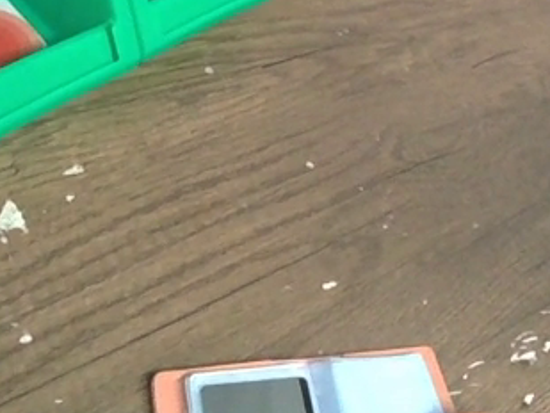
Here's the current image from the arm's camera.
Query: Of the two, the spot at pixel (218,287) and the spot at pixel (280,123), which one is farther back?
1: the spot at pixel (218,287)
2: the spot at pixel (280,123)
Result: 2
Query: Would you say the spot at pixel (98,186) lies more than 90 cm from where the camera is?
1: Yes
2: No
Result: 2
Query: Camera-to-spot at pixel (146,216) range?
1: 23.3 cm
2: 9.7 cm
3: 15.1 cm
4: 36.0 cm
Result: 4
Query: I need the actual distance from the spot at pixel (146,216) to the spot at pixel (218,287), not the on-screen one.
1: 8.3 cm
2: 5.2 cm
Result: 2
Query: Say which is more distant from the camera: the spot at pixel (31,340) or the spot at pixel (499,175).
1: the spot at pixel (499,175)
2: the spot at pixel (31,340)
Result: 1
Query: The spot at pixel (294,250) is how far from the camera?
1: 38.8 cm
2: 164.3 cm
3: 79.9 cm
Result: 1
Query: Distance from the spot at pixel (31,340) to the spot at pixel (499,175)?
1: 33.1 cm
2: 22.6 cm
Result: 1
